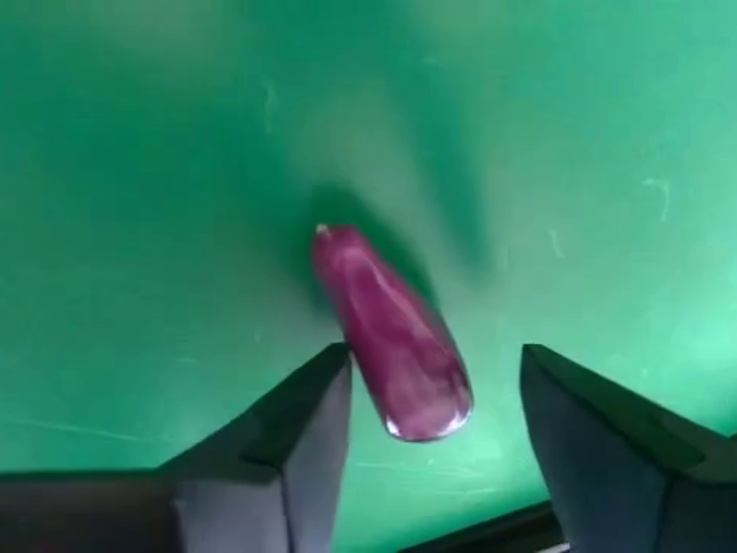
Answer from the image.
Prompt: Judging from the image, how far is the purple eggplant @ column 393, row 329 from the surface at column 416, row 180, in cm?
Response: 2.8

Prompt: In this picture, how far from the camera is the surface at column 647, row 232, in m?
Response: 0.108

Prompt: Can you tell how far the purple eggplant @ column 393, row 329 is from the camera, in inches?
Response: 3.7

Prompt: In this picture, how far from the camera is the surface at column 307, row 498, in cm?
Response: 8.0

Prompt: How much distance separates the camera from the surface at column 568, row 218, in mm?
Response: 103

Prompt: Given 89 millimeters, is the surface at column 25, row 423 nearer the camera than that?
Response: no

